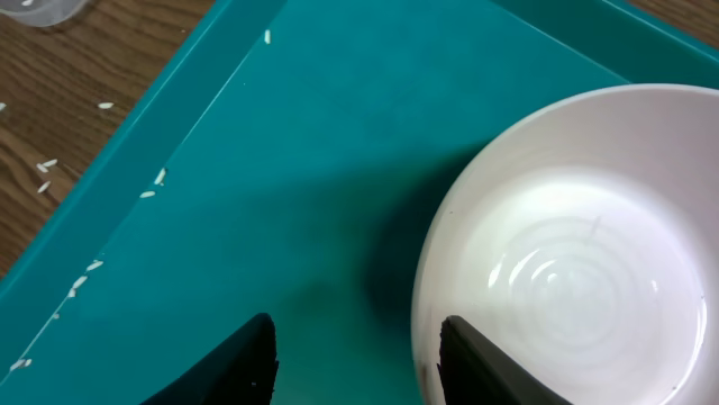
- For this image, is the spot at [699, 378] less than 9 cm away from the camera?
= No
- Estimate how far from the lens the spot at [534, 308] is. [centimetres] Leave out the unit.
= 12.9
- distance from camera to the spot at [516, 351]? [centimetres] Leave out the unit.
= 12.9
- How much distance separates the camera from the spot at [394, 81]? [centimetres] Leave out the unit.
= 15.5
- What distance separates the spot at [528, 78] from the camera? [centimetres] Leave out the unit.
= 15.0
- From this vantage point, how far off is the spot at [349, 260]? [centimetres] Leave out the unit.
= 14.6
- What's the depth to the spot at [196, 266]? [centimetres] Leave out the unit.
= 15.1
